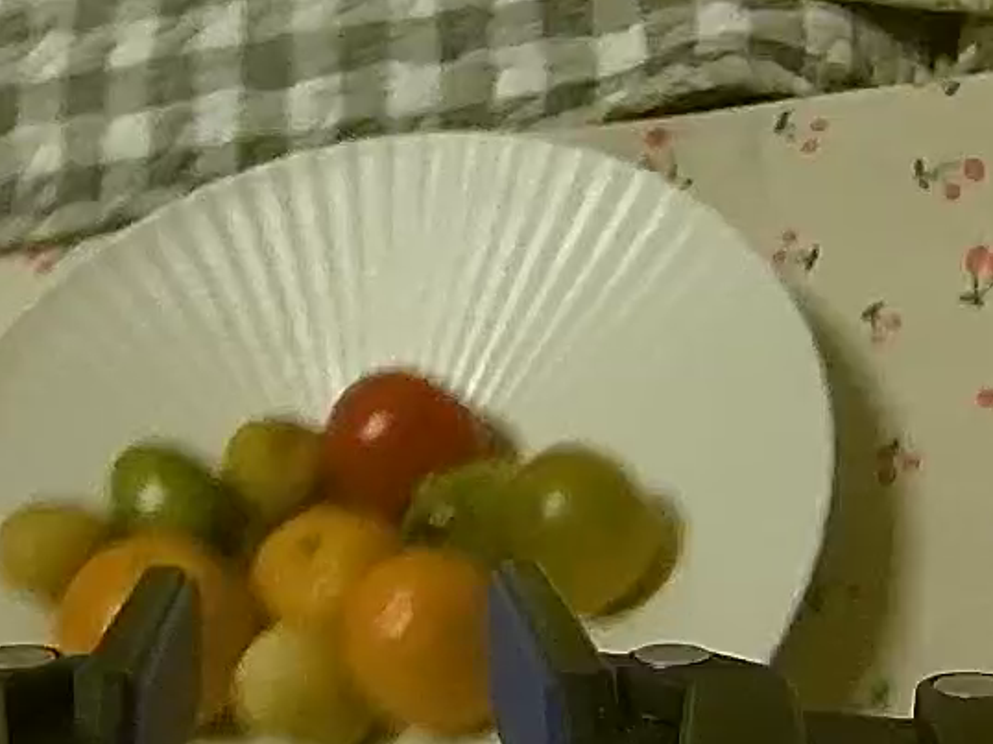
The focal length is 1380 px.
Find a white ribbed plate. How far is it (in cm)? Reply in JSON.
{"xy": [453, 248], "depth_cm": 33.7}
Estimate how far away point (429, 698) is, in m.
0.243
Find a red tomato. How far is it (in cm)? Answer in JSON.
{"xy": [401, 423], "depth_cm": 29.1}
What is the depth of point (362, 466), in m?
0.292
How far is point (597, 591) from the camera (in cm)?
25.2
